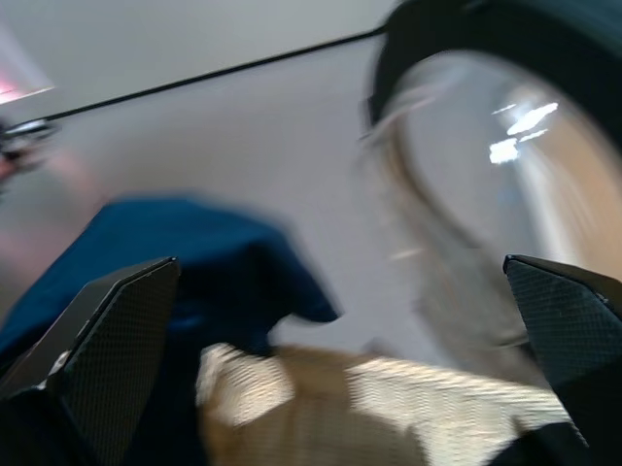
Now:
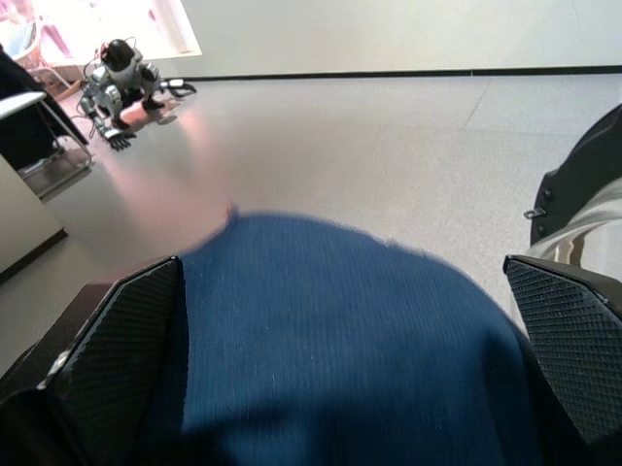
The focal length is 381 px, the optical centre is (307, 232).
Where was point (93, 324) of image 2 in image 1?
on the gripper
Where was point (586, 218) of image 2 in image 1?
[387, 119]
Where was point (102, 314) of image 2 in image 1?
on the gripper
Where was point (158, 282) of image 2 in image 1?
on the gripper
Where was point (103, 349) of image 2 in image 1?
on the gripper
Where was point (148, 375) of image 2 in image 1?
on the gripper
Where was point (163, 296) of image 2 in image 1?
on the gripper
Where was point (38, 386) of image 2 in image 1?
on the gripper
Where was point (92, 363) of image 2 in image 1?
on the gripper
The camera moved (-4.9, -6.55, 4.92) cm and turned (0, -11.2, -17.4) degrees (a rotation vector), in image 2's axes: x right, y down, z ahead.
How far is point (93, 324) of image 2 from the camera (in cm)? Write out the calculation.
Match in image 1: it moves with the camera, so can't triangulate
Depth ≈ 7.0 cm
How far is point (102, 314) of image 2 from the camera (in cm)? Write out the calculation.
Match in image 1: it moves with the camera, so can't triangulate
Depth ≈ 7.3 cm
